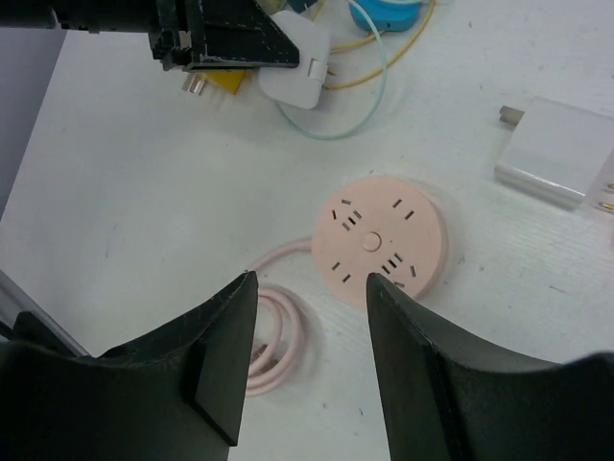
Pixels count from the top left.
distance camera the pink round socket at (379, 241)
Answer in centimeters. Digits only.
27.5
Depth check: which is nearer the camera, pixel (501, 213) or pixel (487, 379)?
pixel (487, 379)
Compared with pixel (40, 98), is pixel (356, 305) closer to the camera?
Yes.
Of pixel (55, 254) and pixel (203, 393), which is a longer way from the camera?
pixel (55, 254)
